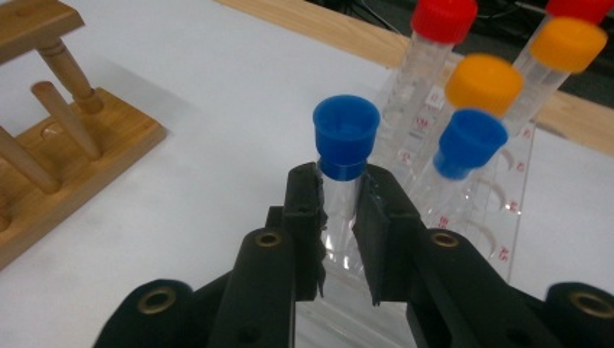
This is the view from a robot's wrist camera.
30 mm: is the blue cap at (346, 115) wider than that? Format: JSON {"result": false}
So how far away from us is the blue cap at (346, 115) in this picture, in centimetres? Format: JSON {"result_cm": 6.8}
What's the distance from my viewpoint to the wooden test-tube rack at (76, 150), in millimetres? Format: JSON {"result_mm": 204}
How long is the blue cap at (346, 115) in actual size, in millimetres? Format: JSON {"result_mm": 20}
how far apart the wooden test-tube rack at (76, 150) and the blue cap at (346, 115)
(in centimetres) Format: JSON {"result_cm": 21.0}
